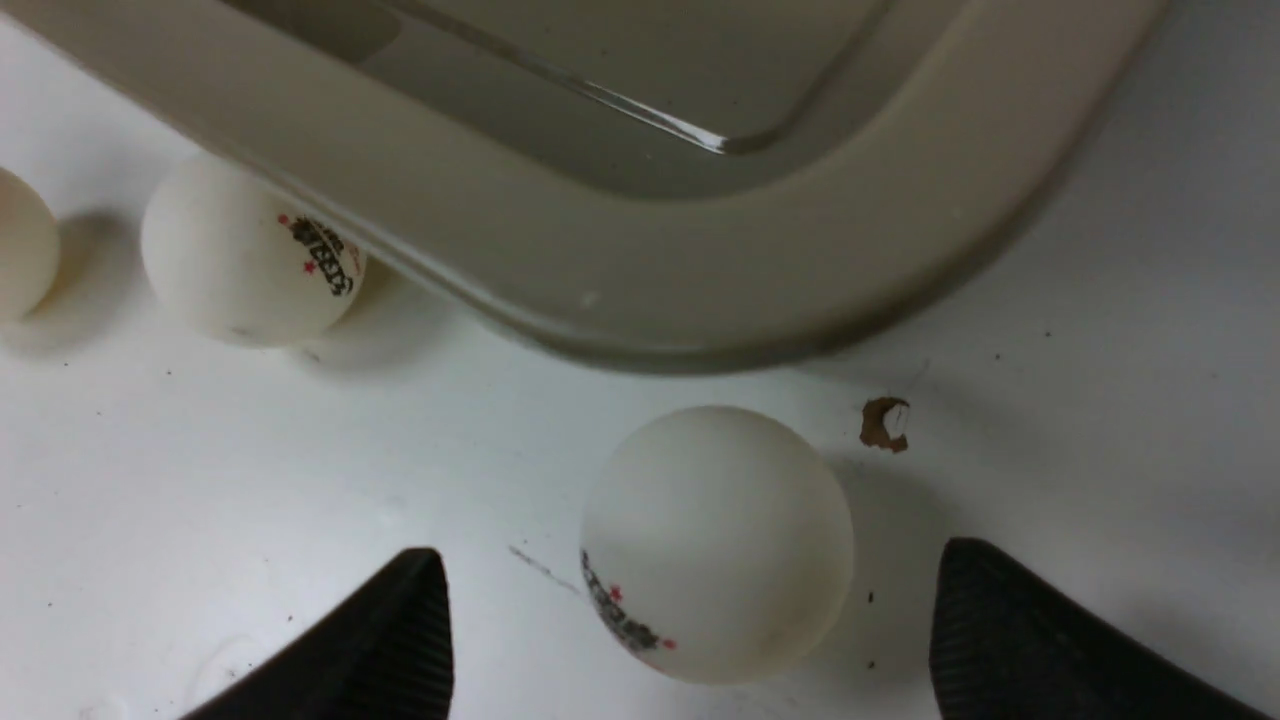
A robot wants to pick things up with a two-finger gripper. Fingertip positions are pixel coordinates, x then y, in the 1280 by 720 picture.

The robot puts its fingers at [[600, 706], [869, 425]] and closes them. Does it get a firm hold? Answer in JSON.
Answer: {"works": true}

